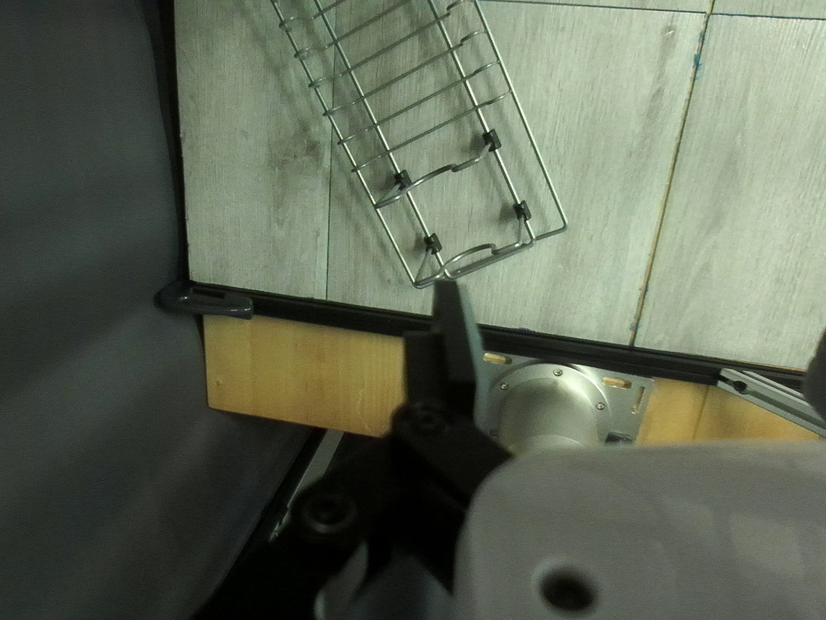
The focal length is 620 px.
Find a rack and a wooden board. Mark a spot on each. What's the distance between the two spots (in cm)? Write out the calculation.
Rack: pixel (412, 42), depth ≈ 54.6 cm
Wooden board: pixel (806, 214), depth ≈ 52.9 cm
Gap across the image ≈ 37.0 cm
Depth gap = 54.6 - 52.9 = 1.7 cm
Distance = sqrt(gap across the image^2 + depth gap^2) = sqrt(37.0^2 + 1.7^2) = 37.0 cm
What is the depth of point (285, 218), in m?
0.632
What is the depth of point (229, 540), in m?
0.759
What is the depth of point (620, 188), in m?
0.554
